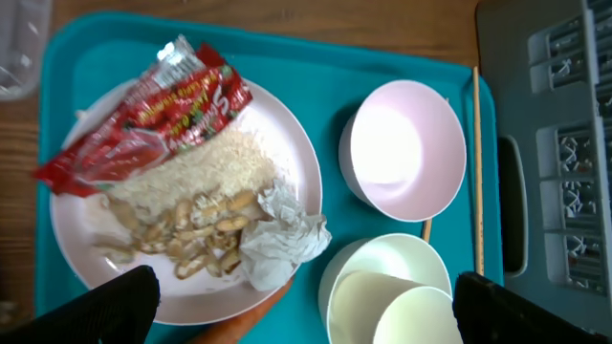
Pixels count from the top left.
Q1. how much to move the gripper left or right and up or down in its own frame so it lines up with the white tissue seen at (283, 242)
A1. It's 16 millimeters left and 69 millimeters down.

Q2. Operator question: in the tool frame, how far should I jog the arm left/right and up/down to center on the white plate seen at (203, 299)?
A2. You'd move 78 millimeters left and 117 millimeters down.

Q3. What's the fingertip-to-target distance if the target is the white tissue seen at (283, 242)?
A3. My estimate: 128 millimeters.

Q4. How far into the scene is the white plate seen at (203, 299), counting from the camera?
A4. 234 millimeters from the camera.

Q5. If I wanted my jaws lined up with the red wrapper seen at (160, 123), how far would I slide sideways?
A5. From here, 97 millimeters left.

